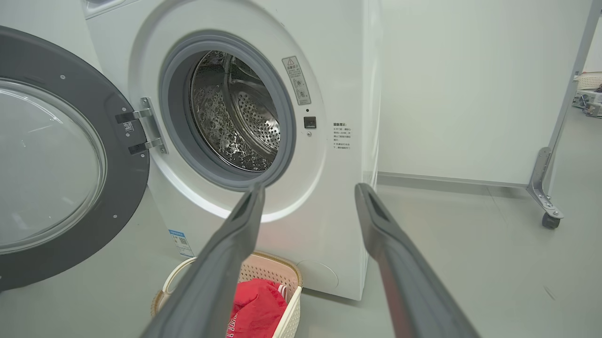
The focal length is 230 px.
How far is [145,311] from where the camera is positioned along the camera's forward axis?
607 mm

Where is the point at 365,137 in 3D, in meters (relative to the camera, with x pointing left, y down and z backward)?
(-0.112, -0.084, -0.393)

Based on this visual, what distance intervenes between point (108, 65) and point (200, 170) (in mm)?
276

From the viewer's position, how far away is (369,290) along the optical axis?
62.0cm

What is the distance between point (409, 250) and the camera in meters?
0.075

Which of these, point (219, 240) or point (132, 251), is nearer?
point (219, 240)

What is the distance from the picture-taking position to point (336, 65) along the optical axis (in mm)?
332

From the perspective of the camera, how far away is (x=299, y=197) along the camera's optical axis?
0.485m

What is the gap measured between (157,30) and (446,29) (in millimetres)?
845

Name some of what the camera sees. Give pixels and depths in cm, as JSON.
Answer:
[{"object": "caster leg", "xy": [545, 202], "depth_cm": 77.2}]

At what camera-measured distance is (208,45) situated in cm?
38.7

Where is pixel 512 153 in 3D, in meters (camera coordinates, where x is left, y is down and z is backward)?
(-0.801, -0.126, -0.838)

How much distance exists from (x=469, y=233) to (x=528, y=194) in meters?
0.421

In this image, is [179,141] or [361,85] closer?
[361,85]

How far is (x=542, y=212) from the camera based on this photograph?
80.7 centimetres

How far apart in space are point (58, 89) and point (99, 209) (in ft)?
0.767

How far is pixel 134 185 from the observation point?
522 mm

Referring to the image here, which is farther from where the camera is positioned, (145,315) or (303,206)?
(145,315)
